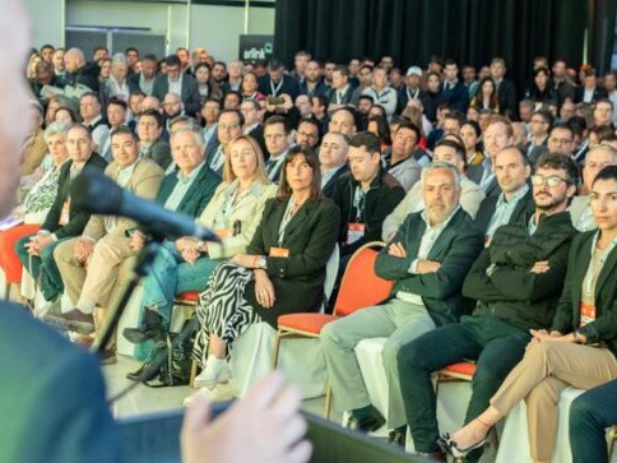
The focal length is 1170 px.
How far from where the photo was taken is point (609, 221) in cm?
401

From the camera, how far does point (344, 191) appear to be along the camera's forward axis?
5.87 meters

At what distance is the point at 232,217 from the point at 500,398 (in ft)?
7.02

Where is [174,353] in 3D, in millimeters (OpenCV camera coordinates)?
(-607, 552, 5254)

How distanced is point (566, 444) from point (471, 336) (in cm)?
59

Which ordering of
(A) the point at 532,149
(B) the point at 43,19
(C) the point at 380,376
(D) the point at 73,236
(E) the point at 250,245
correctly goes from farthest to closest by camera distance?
1. (B) the point at 43,19
2. (A) the point at 532,149
3. (D) the point at 73,236
4. (E) the point at 250,245
5. (C) the point at 380,376

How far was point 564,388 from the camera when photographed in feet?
12.4

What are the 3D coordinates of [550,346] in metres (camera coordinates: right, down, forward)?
(0.77, 0.37, 3.78)

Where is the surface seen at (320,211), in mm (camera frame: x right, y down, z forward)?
(50, -85, 5019)

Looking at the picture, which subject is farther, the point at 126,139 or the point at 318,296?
the point at 126,139

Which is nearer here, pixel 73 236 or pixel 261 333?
pixel 261 333

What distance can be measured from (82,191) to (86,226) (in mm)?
5516

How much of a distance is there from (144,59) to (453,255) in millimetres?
7720

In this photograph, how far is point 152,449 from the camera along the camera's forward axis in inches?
61.5

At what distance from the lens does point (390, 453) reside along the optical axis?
142 centimetres

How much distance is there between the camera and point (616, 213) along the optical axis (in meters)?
3.99

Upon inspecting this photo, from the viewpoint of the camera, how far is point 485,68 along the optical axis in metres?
14.5

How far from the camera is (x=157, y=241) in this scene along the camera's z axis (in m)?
1.07

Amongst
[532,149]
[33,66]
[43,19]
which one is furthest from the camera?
[43,19]

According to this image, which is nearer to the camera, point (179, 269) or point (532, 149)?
point (179, 269)

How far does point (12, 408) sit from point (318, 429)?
3.11 ft

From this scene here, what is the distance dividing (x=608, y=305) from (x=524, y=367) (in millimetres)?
372

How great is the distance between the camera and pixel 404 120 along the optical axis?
7.48 meters
